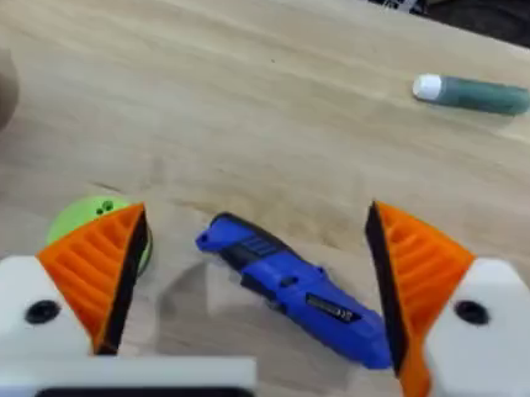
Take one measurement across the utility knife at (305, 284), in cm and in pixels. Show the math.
True size ≈ 4.9 cm
Edge pixels: (284, 314), (319, 267)
Size in pixels = √((319 - 284)² + (314 - 267)²) = 59 px
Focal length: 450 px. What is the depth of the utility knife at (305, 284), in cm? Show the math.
Depth = focal length × true size / size in pixels = 450 × 4.9 / 59 = 37.4 cm
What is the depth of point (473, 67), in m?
0.543
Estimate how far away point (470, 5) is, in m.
1.583
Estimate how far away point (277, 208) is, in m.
0.457
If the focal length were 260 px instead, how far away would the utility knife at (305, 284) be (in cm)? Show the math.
Depth = focal length × true size / size in pixels = 260 × 4.9 / 59 = 21.6 cm
